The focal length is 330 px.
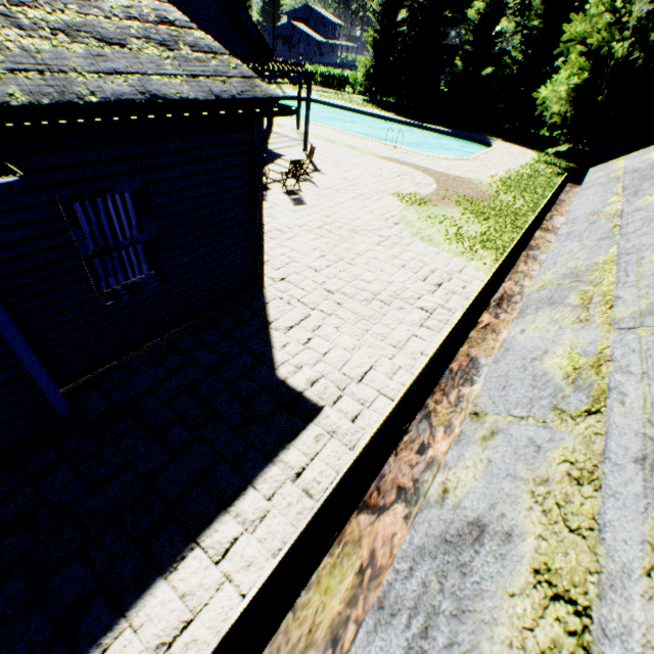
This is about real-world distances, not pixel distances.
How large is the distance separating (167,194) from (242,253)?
1.92 metres

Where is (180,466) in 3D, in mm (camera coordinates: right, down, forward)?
(-1838, 1748, 4098)

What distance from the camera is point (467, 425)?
2.83 ft

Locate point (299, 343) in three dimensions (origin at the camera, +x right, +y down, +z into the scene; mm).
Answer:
(-497, 309, 5996)

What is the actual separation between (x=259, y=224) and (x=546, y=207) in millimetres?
4748

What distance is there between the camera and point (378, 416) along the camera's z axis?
5.00 meters

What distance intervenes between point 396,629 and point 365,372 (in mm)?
5166

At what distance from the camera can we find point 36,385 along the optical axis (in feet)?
12.5

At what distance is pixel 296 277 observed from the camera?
7.65 metres

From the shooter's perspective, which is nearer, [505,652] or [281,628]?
[505,652]

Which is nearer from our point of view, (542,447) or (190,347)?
(542,447)

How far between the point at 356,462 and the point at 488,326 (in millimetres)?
1054

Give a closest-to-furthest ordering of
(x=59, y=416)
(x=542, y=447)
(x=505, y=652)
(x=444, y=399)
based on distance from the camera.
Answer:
1. (x=505, y=652)
2. (x=542, y=447)
3. (x=444, y=399)
4. (x=59, y=416)

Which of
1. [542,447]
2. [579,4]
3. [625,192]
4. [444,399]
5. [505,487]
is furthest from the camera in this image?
[579,4]

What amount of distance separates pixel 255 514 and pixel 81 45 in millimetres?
5410

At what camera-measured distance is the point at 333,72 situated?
3966 cm

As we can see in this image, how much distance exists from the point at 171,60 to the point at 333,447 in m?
5.37

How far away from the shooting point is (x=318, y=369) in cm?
558

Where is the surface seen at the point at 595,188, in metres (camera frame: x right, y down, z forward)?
(2.22, -1.14, 2.70)

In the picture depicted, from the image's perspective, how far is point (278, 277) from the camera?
298 inches

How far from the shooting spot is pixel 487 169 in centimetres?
1805

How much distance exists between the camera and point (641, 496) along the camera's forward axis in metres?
0.55

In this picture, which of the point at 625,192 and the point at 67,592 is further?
the point at 67,592
